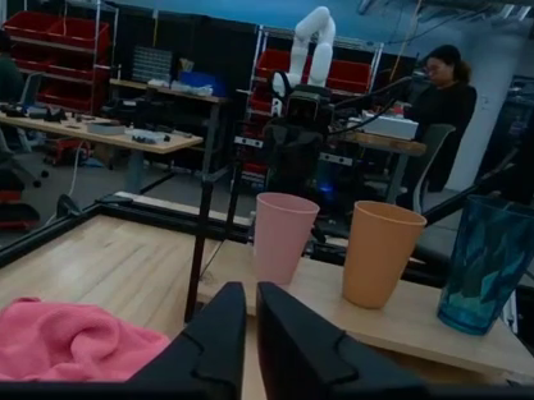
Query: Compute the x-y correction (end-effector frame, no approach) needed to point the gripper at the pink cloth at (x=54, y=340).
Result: 170 millimeters to the left; 178 millimeters down
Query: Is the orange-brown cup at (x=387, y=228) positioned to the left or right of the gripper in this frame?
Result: Right
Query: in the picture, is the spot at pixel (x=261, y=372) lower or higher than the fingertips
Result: Lower
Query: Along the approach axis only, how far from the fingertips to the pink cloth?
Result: Approximately 244 millimeters
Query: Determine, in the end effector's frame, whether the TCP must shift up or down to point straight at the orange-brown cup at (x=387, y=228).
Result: Down
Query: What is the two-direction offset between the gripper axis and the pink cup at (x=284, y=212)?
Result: 70 millimeters to the right; 93 millimeters down
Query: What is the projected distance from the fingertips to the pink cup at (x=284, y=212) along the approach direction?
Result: Approximately 390 millimeters
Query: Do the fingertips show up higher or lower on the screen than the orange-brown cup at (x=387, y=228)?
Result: Lower
